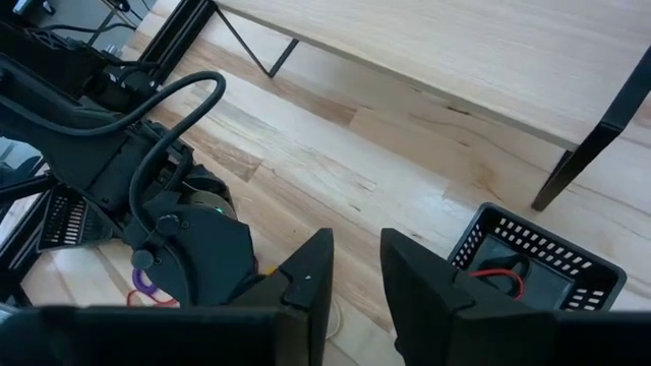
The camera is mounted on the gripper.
How far does pixel x=511, y=171 lie from the point of view of this shot in millimeters?
=> 347
I need to know which is nearer the camera, pixel x=165, y=302 or pixel x=452, y=119.
=> pixel x=452, y=119
distance from camera to pixel x=544, y=131 in millimeters?
=> 210
distance from camera to pixel x=293, y=286 in millimeters?
=> 67
Need depth of pixel x=131, y=292 from the camera. Give it in millimeters.
=> 472
What's the camera depth reading for pixel x=172, y=19 in millimeters?
=> 613
Straight-line distance, pixel x=544, y=131 to pixel x=452, y=119 in millimeters?
=> 182
